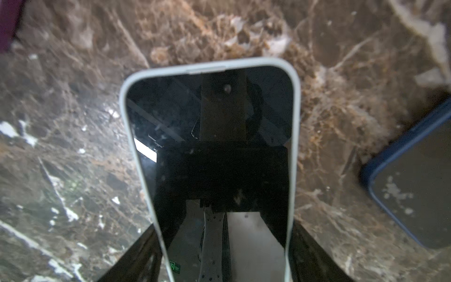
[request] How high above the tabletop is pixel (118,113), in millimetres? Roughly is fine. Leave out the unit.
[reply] 0
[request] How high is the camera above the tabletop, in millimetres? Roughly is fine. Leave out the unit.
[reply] 81
